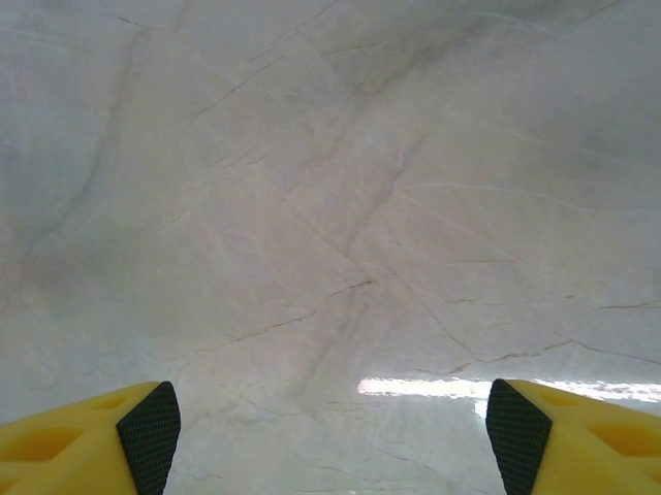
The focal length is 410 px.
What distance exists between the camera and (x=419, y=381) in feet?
0.61

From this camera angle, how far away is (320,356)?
0.21 metres

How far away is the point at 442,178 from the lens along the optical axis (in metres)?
0.16

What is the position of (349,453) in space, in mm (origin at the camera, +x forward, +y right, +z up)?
(217, 13, -110)

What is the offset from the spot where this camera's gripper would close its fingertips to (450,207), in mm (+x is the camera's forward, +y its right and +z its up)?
(69, 49, 52)

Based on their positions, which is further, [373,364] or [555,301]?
[373,364]

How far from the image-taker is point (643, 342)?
0.458 feet

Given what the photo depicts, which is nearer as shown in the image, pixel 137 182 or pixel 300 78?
pixel 300 78

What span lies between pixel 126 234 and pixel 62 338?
150 millimetres

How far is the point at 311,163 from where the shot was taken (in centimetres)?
18.9

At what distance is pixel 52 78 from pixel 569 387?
346 mm

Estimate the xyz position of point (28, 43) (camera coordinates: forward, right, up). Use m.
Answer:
(0.276, -0.204, 0.141)

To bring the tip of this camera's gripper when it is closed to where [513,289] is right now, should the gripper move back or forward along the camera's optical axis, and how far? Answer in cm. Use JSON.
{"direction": "forward", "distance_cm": 6.4}

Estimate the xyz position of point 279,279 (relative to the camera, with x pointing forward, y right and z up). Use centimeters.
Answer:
(21.4, -2.4, -1.6)

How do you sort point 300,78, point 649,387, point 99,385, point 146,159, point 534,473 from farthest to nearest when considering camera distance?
1. point 99,385
2. point 146,159
3. point 300,78
4. point 649,387
5. point 534,473

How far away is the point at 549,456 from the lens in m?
0.07

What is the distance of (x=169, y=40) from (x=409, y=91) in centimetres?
13.7

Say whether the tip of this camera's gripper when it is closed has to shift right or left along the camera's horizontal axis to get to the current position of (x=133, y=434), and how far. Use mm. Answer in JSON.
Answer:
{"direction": "left", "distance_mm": 37}

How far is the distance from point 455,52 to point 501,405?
0.405ft

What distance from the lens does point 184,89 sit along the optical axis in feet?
0.71

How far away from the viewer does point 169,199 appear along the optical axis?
0.24 m

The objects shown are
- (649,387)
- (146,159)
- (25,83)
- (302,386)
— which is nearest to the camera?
(649,387)

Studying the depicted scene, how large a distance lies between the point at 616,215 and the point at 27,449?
0.557ft

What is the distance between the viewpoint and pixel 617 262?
138 mm

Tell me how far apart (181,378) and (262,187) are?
155 mm

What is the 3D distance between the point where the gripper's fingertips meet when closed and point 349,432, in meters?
0.14
